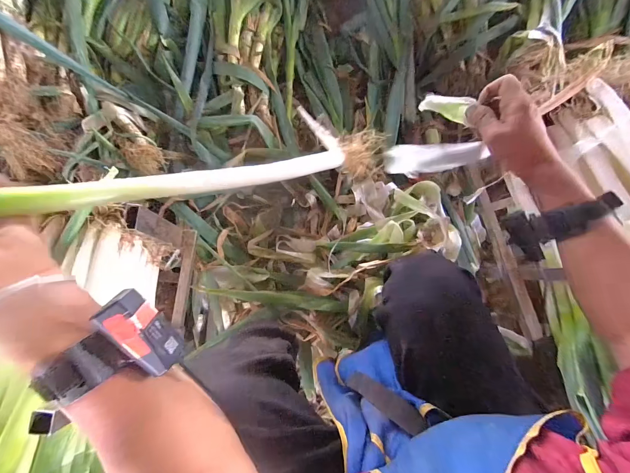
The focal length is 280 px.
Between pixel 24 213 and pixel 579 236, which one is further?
pixel 579 236

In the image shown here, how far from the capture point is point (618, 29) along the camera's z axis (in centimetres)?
80.8

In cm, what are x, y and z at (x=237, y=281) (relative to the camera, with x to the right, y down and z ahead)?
(-18.5, 10.6, 67.4)

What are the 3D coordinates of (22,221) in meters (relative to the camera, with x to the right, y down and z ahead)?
(-0.251, -0.013, 0.244)

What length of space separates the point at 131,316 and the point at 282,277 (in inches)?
20.03

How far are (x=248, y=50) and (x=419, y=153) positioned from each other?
0.626m

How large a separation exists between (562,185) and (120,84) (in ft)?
3.065

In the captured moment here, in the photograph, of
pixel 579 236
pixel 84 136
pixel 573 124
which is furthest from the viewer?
pixel 84 136

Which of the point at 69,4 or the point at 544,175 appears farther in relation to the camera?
the point at 69,4

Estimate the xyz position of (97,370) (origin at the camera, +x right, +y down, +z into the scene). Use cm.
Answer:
(-16.4, 10.1, 21.5)

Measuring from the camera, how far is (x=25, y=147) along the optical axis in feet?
2.094

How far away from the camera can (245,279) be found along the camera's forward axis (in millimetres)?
669

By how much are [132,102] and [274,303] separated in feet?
2.010

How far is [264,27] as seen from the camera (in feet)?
2.584

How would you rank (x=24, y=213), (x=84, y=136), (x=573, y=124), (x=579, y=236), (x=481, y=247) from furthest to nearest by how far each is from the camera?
(x=481, y=247), (x=84, y=136), (x=573, y=124), (x=579, y=236), (x=24, y=213)

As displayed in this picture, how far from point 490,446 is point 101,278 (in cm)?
52.6

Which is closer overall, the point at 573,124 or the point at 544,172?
the point at 544,172

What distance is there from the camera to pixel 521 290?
2.019 ft

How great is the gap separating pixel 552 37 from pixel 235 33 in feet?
2.694

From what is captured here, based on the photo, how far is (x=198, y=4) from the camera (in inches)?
30.16

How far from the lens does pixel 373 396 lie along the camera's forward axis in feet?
1.367

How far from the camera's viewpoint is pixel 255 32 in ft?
2.549

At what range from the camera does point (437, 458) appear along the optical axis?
26.2 cm
